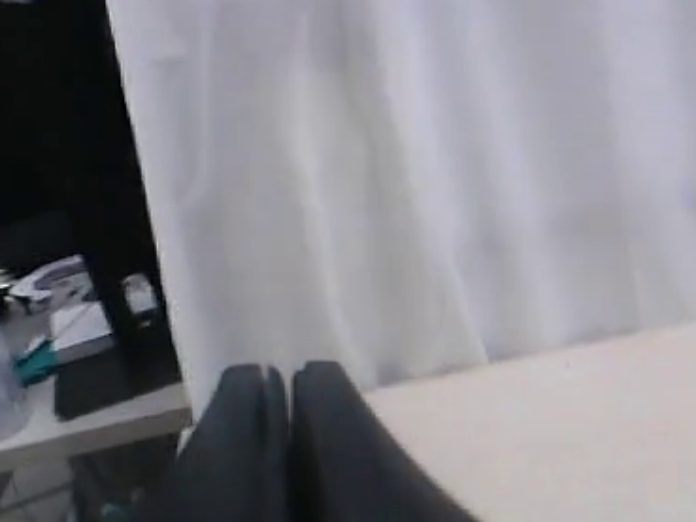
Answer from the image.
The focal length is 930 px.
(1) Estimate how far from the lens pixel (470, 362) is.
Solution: 79.3 cm.
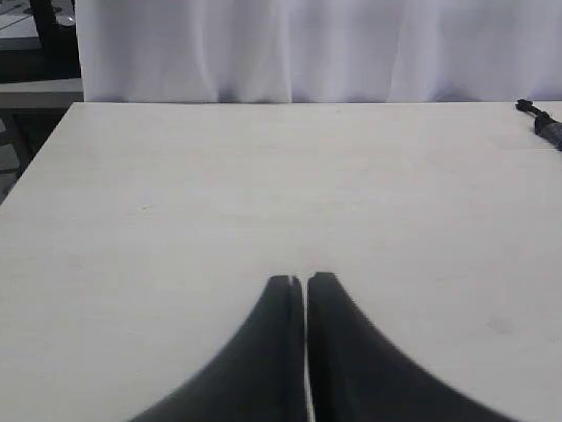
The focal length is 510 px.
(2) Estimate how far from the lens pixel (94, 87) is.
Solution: 64.3 cm.
